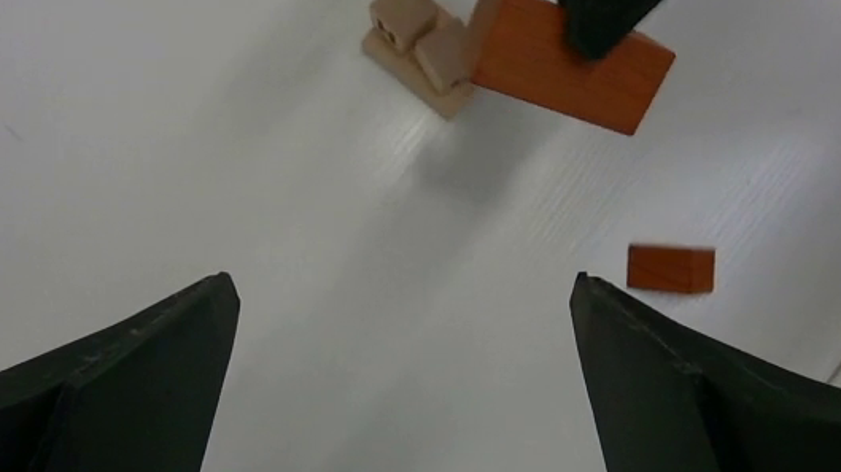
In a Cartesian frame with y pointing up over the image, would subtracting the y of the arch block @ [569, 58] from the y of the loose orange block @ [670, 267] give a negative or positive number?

negative

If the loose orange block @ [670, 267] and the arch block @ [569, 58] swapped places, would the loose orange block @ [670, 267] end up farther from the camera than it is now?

no

